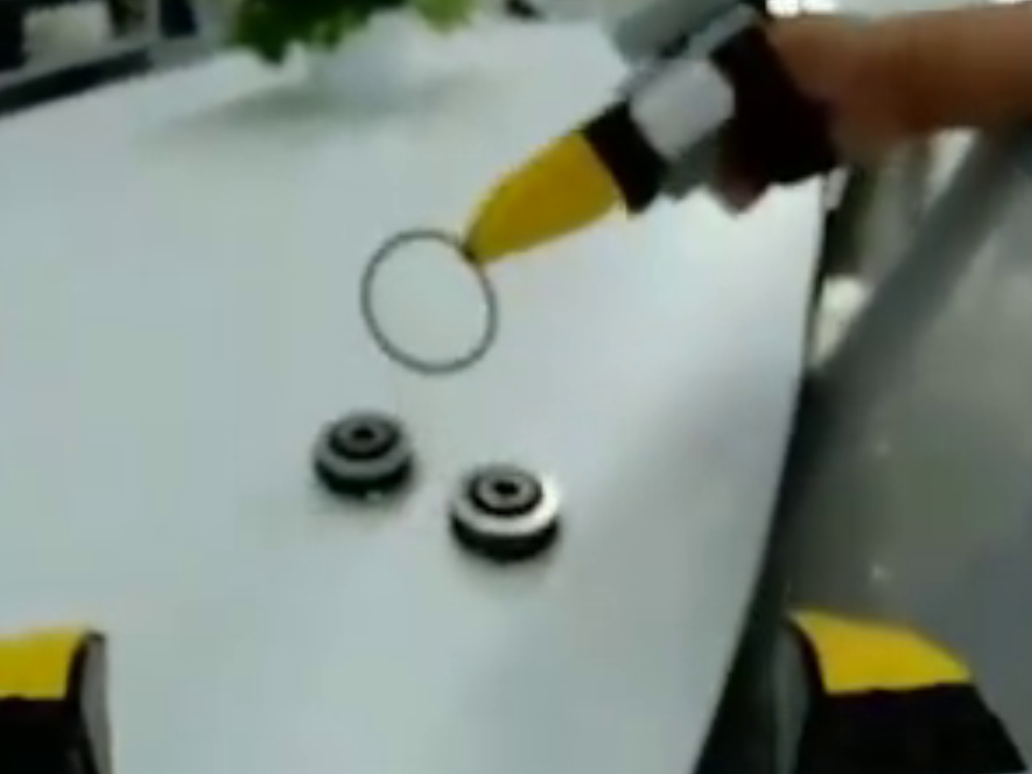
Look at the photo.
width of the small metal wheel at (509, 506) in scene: 4.1 centimetres
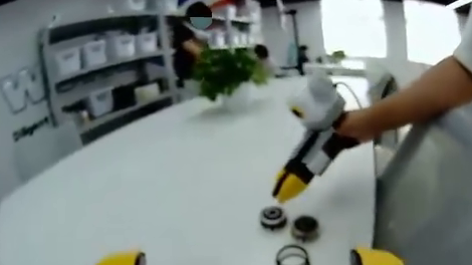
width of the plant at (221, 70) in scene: 28.9 centimetres
